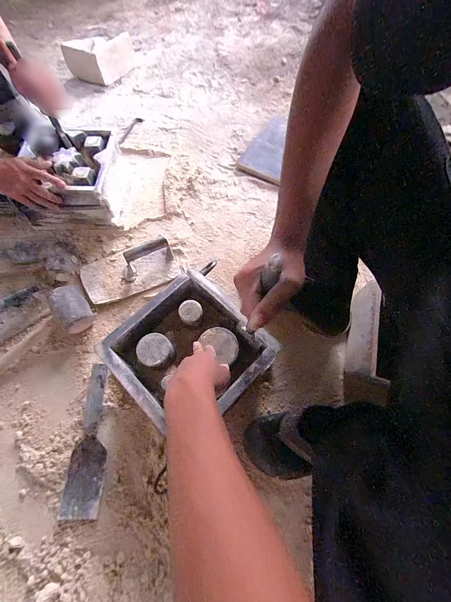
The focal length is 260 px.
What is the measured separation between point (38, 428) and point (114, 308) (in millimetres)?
279

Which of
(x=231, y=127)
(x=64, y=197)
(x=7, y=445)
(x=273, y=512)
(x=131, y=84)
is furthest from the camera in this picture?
(x=131, y=84)

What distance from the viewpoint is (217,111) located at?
93.9cm

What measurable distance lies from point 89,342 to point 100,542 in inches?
14.36

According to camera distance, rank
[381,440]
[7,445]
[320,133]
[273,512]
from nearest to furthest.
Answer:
[320,133]
[381,440]
[273,512]
[7,445]

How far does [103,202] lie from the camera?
632mm

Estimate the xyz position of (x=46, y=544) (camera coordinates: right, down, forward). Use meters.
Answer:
(-0.311, 0.423, 0.460)

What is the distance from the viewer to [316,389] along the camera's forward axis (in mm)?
559

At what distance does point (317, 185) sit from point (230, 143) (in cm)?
64.5

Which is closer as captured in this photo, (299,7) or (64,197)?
(64,197)

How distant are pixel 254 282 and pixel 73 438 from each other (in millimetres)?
497

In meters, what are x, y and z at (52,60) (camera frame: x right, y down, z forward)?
(-0.681, -0.946, 1.042)

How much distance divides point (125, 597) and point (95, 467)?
0.195m

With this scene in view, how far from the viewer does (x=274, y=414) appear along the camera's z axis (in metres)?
0.531

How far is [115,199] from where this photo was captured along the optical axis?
73.1 centimetres

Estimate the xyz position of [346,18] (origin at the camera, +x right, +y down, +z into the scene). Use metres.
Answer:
(0.122, -0.285, 0.267)

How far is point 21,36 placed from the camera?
3.516ft

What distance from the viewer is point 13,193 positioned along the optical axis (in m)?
0.592

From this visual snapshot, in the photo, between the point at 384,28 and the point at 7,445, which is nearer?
the point at 384,28

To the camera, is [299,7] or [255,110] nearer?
[255,110]

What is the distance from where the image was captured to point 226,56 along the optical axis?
1.083 meters

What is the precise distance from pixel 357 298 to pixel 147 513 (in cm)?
59.6

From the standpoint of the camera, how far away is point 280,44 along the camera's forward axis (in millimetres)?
1122
